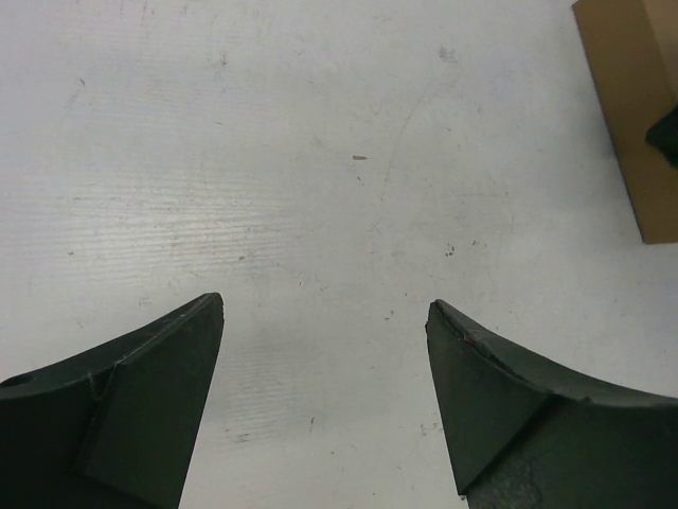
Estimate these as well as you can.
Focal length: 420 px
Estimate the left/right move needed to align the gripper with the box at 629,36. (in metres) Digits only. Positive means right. 0.273
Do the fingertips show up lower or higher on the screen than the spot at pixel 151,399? higher
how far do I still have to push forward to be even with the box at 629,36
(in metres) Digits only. 0.327
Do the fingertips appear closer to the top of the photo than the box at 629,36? no
